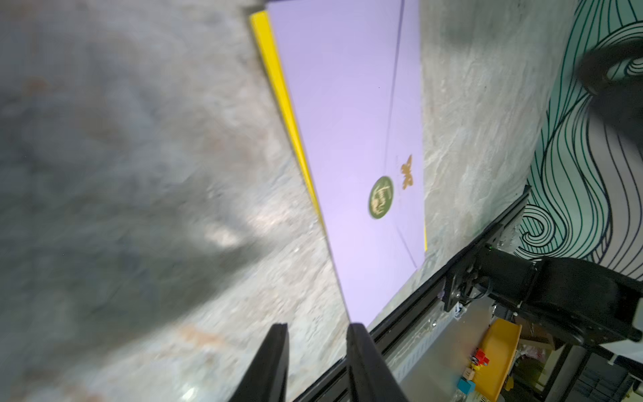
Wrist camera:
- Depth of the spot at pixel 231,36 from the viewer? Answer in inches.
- 3.4 inches
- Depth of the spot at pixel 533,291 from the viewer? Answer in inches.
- 11.9 inches
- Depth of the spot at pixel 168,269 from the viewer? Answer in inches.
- 3.7 inches
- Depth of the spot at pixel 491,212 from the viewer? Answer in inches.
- 14.8 inches
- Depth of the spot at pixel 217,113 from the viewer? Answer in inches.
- 3.6 inches
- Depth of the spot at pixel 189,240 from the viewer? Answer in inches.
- 3.8 inches
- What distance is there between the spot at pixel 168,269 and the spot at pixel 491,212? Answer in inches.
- 17.8 inches
